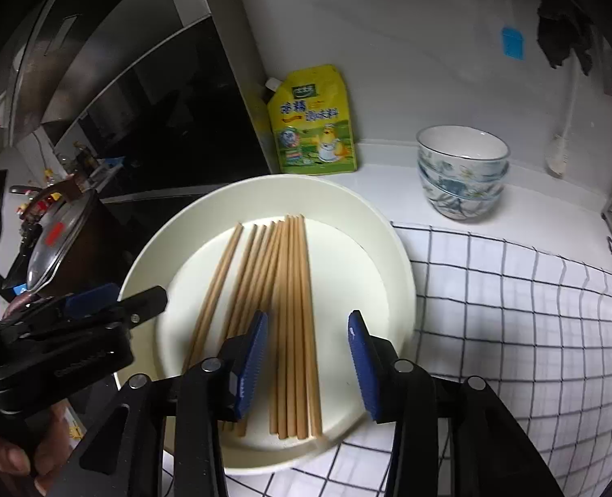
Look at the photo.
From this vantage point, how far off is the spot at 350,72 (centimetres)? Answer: 28.8 cm
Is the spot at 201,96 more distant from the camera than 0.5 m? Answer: nope
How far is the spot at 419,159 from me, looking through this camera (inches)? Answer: 10.5 in
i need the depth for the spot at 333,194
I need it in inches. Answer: 9.9 in
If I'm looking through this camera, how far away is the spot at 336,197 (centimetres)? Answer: 25.1 cm
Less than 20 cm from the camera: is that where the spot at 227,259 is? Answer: nope
